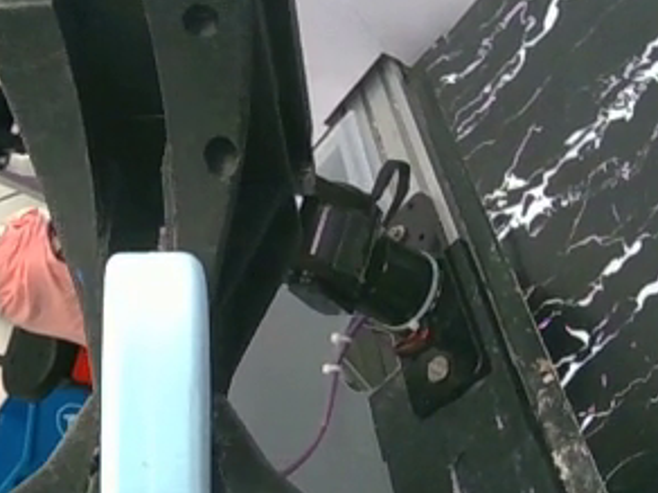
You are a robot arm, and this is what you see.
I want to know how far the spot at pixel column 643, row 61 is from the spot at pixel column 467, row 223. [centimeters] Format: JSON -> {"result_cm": 16.5}
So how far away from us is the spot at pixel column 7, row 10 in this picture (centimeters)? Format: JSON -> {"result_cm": 19.2}
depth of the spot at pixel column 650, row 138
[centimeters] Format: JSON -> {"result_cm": 59.9}
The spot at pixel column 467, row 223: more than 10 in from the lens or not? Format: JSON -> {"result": true}
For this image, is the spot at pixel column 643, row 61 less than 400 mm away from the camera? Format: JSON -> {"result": false}
